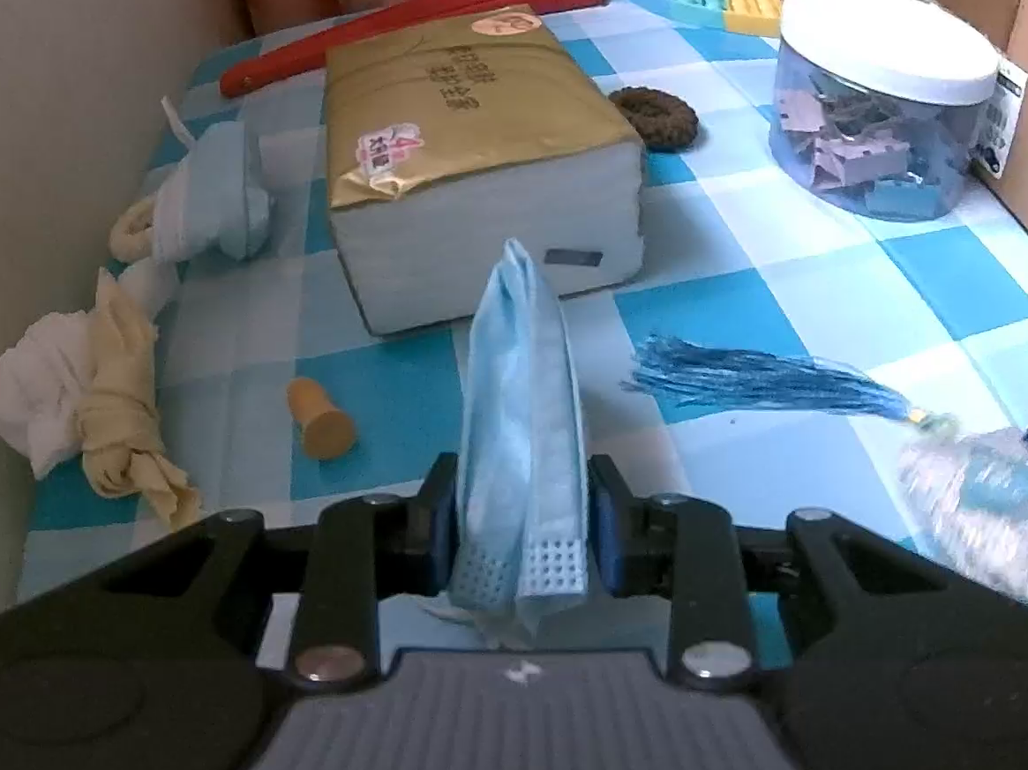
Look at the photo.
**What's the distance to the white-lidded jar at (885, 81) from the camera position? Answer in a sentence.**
The white-lidded jar at (885, 81) sits about 0.204 m away.

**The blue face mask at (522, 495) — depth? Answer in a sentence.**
The camera is 0.124 m from the blue face mask at (522, 495).

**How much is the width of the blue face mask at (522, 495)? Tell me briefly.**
About 0.025 m across.

